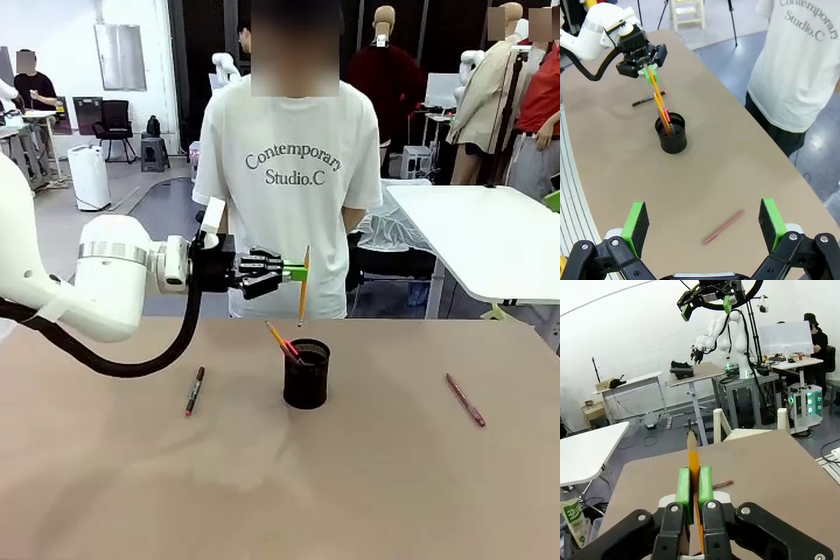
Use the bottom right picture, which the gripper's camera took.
farthest of pixel x=825, y=488 and pixel x=644, y=398: pixel x=644, y=398
farther target (pixel x=563, y=506, pixel x=675, y=352): pixel x=675, y=352
pixel x=663, y=390 distance to camera (cm): 413
distance from camera to pixel x=623, y=401 (cm): 408
pixel x=756, y=414 z distance from camera (cm): 241
